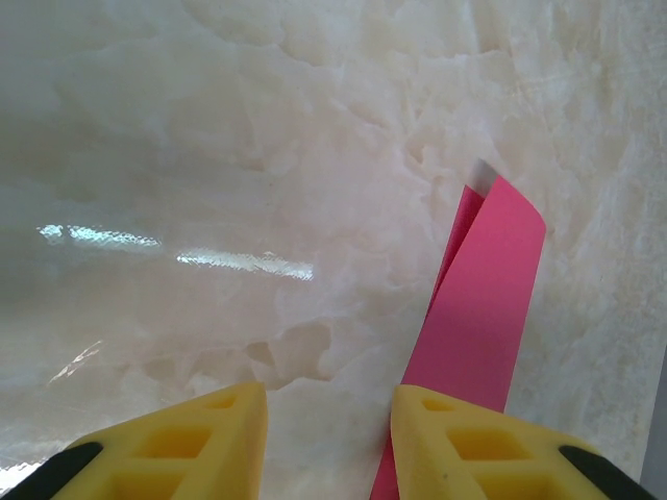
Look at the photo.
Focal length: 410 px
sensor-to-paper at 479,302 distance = 245 millimeters
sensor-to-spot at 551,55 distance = 261 millimeters
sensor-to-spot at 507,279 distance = 261 millimeters
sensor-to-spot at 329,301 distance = 175 millimeters
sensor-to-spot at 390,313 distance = 199 millimeters
